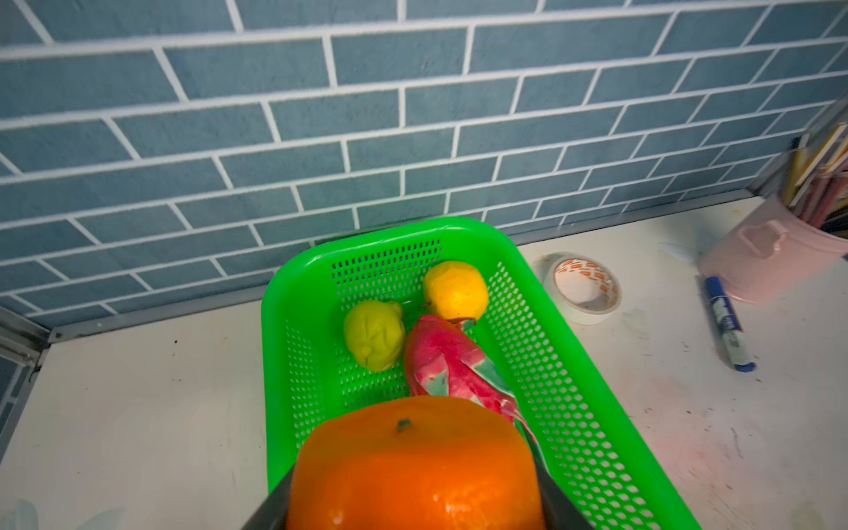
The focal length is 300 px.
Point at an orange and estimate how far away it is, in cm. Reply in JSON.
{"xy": [412, 467], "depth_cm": 6.2}
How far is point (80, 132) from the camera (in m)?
0.244
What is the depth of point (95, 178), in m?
0.272
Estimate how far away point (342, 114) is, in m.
0.287
